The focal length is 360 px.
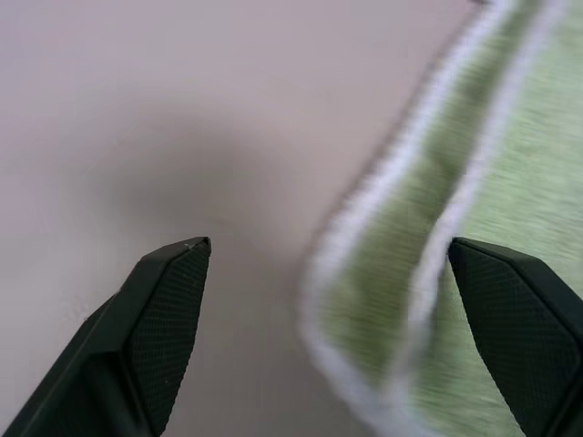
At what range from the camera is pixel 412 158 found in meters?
0.13

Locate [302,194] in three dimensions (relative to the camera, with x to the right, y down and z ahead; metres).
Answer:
(0.005, -0.009, 0.134)

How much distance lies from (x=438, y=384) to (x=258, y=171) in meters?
0.09

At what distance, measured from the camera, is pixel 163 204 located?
132 millimetres

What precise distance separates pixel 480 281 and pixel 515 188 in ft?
0.19

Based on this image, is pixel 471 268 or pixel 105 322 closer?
pixel 105 322

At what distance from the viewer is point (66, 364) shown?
5.6cm

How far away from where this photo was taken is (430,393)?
3.55 inches

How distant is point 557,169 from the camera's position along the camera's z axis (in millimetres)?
130

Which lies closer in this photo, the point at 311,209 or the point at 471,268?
the point at 471,268

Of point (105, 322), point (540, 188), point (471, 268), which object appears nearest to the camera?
point (105, 322)

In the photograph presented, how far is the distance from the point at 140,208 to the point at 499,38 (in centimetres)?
17.8

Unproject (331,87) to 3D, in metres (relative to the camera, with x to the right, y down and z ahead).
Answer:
(0.018, -0.059, 0.159)

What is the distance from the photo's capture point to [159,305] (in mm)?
69

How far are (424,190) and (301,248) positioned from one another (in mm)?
48

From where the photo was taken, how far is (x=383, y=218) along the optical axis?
0.400ft

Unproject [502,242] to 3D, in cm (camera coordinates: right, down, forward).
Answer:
(6.9, 0.8, 11.5)

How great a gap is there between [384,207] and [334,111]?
0.173 ft

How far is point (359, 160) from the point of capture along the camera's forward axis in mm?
139

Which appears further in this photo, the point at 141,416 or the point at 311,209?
the point at 311,209

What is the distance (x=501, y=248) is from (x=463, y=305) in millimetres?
18

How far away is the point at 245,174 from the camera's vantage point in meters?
0.14

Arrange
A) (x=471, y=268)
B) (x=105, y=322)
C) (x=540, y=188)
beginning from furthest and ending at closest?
(x=540, y=188), (x=471, y=268), (x=105, y=322)
